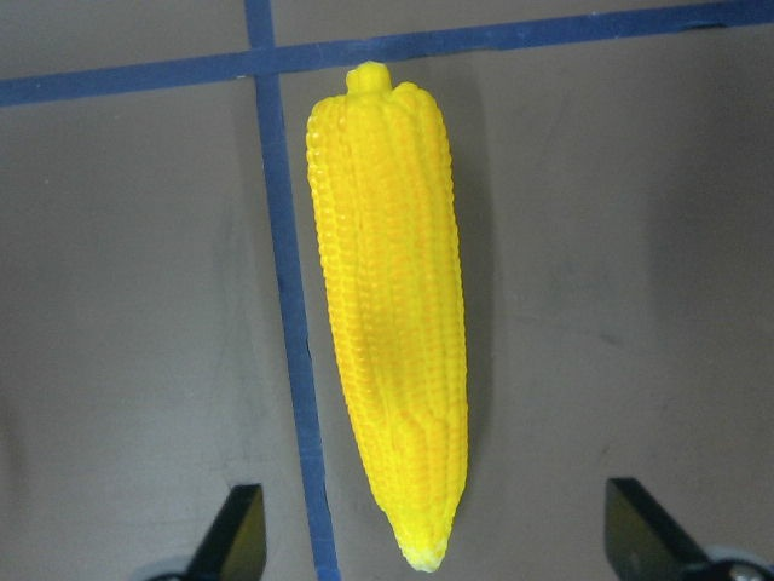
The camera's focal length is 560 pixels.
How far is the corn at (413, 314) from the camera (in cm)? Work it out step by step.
Physical size ≈ 4.6 cm
Endpoints: (330, 322), (463, 310)
Size in pixels = √((463 - 330)² + (322 - 310)²) = 134 px
Distance from the camera = focal length × physical size / size in pixels = 560 × 4.6 / 134 = 19.2 cm
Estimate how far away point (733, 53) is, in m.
0.216
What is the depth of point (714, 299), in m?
0.229
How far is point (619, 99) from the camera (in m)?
0.219
